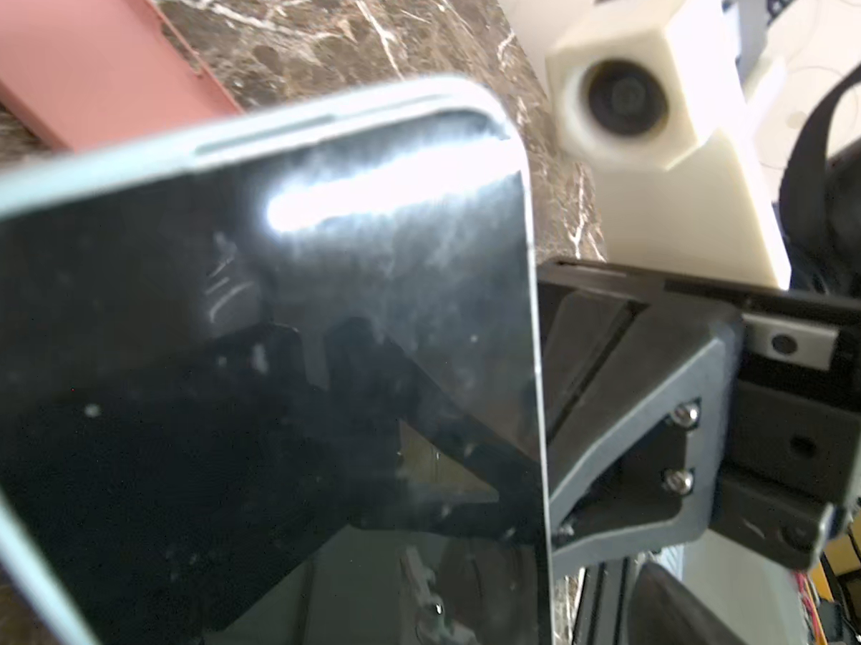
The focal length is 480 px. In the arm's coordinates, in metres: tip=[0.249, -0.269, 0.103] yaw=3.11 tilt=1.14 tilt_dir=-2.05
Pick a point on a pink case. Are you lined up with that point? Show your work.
Pink case: pixel (28, 2)
Going straight down, the gripper lands at: (200, 597)
Gap right in the picture ≈ -0.102 m
Gap up in the picture ≈ 0.174 m
Picture right, in the arm's axes = (cos(yaw), sin(yaw)) = (cos(3.11), sin(3.11)) = (-1.000, 0.032)
Picture up, in the arm's axes = (-sin(yaw), cos(yaw)) = (-0.032, -1.000)
Move = gap right × picture right + gap up × picture up = -0.102 × (-1.000, 0.032) + 0.174 × (-0.032, -1.000) = (0.096, -0.177) m
Target = tip + move = (0.249, -0.269) + (0.096, -0.177) = (0.345, -0.446) m
Distance to move = √(0.096² + (-0.177)²) = 0.201 m
Lined up (within 0.02 m)? 0.201 ≥ 0.02, so no
